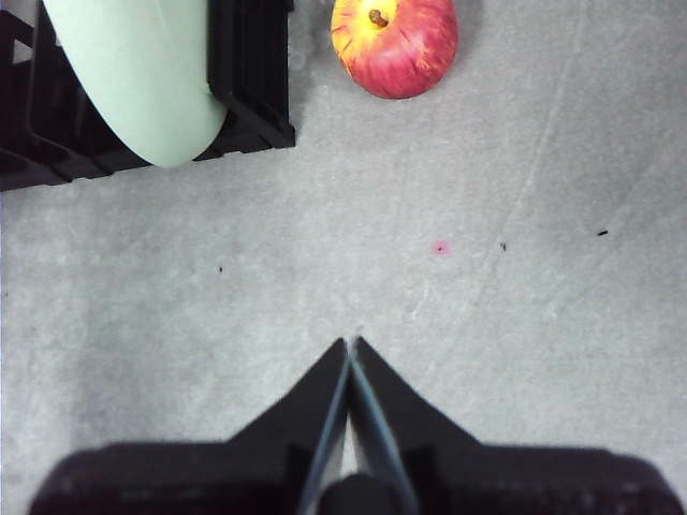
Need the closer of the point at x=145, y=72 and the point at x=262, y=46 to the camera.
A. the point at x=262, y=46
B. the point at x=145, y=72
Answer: B. the point at x=145, y=72
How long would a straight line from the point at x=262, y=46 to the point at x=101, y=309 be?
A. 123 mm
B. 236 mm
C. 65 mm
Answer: B. 236 mm
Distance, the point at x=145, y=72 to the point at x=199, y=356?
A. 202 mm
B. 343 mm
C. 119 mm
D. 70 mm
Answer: A. 202 mm
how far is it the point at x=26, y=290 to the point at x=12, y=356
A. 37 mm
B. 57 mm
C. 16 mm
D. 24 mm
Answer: B. 57 mm
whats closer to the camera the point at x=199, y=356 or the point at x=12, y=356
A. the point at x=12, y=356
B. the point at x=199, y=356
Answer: B. the point at x=199, y=356
